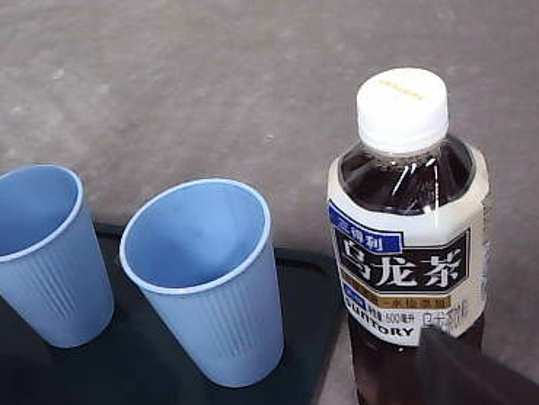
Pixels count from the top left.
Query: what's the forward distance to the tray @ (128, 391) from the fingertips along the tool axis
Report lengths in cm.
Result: 22.3cm.
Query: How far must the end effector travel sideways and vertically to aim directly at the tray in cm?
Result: Left by 4.0cm and down by 18.5cm.
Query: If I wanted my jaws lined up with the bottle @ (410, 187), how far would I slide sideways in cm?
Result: Right by 7.6cm.
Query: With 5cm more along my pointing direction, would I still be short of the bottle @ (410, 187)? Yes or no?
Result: Yes.
